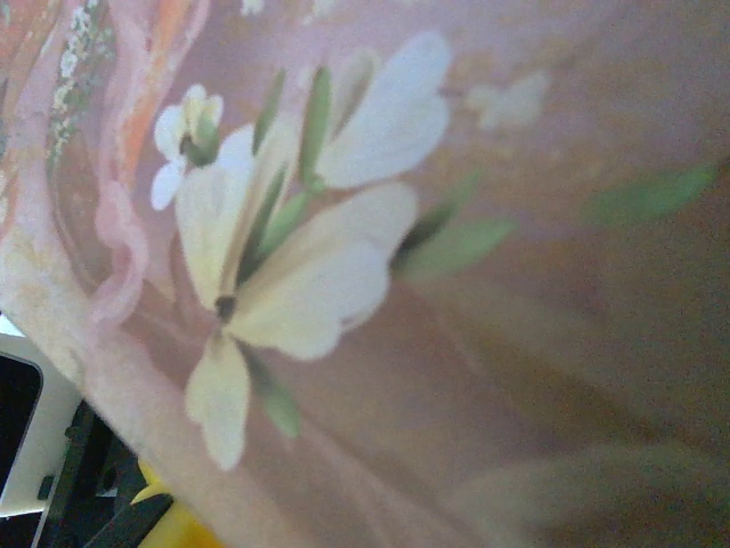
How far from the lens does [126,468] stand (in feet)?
0.411

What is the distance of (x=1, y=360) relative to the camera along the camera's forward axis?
107mm

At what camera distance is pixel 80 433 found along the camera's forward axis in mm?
125
